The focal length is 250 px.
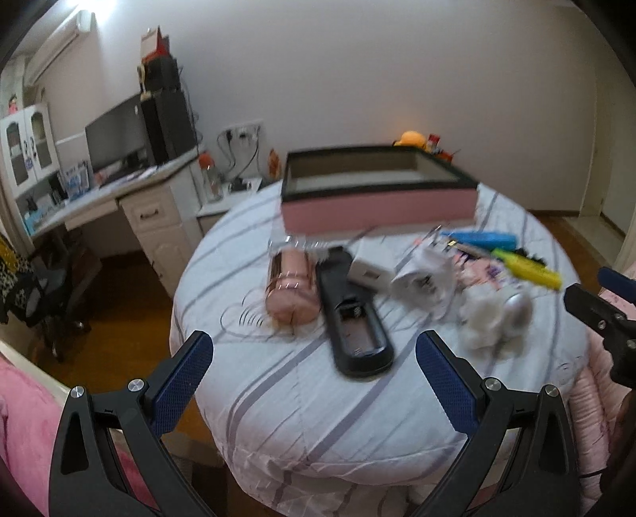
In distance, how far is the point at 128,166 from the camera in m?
1.14

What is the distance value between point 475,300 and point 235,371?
0.19 m

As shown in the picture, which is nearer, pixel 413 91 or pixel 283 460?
pixel 283 460

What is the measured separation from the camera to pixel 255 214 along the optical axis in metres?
0.37

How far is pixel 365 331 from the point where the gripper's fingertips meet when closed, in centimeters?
6.3

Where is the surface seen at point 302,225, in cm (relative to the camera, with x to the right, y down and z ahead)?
(-1.2, -4.5, 30.6)

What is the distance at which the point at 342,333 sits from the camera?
17.3 centimetres

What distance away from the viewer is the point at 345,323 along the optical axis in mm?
185

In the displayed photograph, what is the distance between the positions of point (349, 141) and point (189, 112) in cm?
96.9

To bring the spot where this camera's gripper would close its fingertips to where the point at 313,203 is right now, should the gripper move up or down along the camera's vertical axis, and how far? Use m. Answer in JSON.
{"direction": "up", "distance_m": 0.104}

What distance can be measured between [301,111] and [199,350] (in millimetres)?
1400

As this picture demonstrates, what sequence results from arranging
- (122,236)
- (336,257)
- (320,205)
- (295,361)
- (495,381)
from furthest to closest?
(122,236), (320,205), (336,257), (295,361), (495,381)

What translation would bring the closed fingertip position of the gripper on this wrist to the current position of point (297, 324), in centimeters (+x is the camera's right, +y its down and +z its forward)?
(-1.2, 1.7, 6.8)

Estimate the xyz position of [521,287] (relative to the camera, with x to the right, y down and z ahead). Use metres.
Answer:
(0.169, 0.021, 0.143)

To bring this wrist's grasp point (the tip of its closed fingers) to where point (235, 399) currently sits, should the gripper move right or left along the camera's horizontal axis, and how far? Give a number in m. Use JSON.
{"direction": "left", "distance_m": 0.054}

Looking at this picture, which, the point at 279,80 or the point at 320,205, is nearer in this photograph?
the point at 320,205

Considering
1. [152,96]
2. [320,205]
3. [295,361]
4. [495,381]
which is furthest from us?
[152,96]

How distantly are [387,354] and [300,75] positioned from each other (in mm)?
1404

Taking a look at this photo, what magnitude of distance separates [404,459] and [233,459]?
0.12 meters

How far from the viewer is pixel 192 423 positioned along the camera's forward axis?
0.73 meters

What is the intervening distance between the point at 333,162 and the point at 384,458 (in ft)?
1.60

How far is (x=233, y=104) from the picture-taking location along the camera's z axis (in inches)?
44.27

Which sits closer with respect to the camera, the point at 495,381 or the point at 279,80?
the point at 495,381

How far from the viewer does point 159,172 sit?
82.3 centimetres

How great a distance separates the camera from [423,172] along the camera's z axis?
447mm

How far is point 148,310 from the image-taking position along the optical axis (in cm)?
122.4

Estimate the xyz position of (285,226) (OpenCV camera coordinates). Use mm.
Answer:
(-34, -44, 306)
